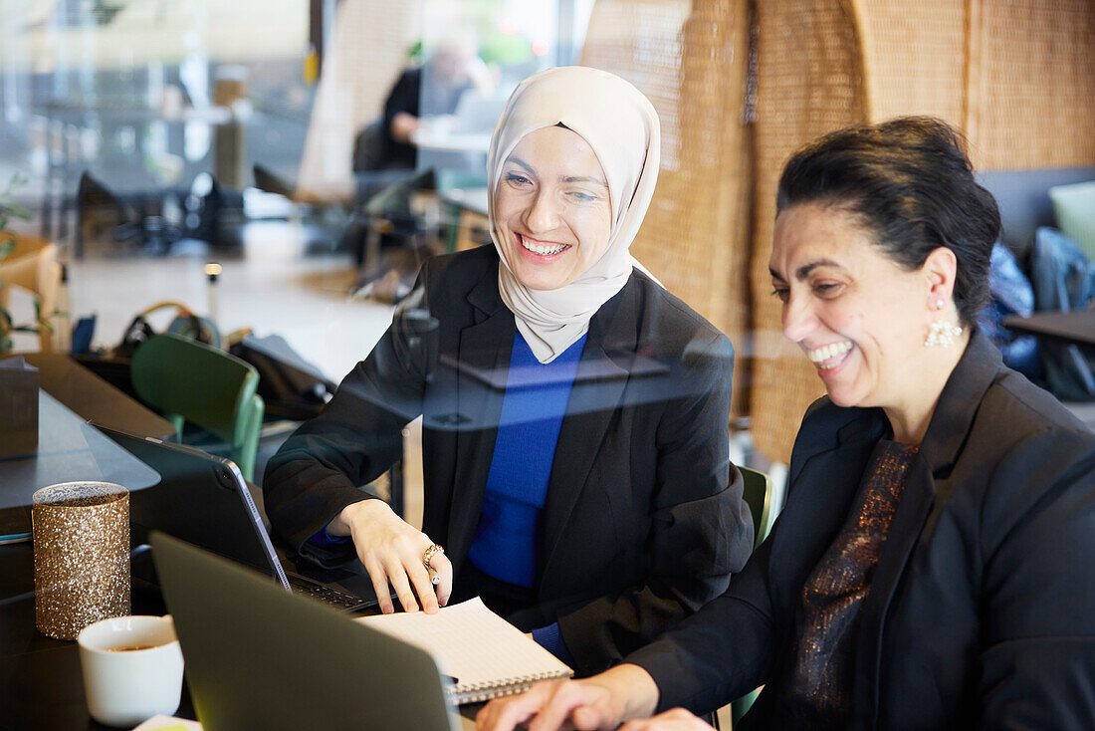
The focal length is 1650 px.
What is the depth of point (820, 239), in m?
1.522
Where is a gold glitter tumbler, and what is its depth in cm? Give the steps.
Location: (80, 556)
Edges: (73, 639), (87, 482)
Apparent span = sqrt((87 - 73)^2 + (639 - 482)^2) = 158 px
Actual span: about 14.5 cm
Depth = focal length * actual span / apparent span = 1650 * 14.5 / 158 = 151.4 cm
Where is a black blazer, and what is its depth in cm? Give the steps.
Location: (604, 467)
Edges: (331, 401), (746, 506)
Apparent span = sqrt((746 - 331)^2 + (506 - 401)^2) = 428 px
Actual span: about 46.7 cm
Depth = focal length * actual span / apparent span = 1650 * 46.7 / 428 = 180.0 cm
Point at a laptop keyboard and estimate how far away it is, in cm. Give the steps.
Location: (328, 596)
Edges: (289, 582), (367, 605)
Apparent span = sqrt((367 - 289)^2 + (605 - 582)^2) = 81 px
Actual span: about 7.9 cm
Depth = focal length * actual span / apparent span = 1650 * 7.9 / 81 = 160.9 cm
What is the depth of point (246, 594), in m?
1.183
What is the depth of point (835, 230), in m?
1.513
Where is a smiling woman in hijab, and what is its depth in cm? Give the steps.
Location: (540, 404)
Edges: (510, 619), (592, 72)
Apparent span = sqrt((592 - 510)^2 + (619 - 72)^2) = 553 px
Actual span: about 61.4 cm
Depth = focal length * actual span / apparent span = 1650 * 61.4 / 553 = 183.2 cm
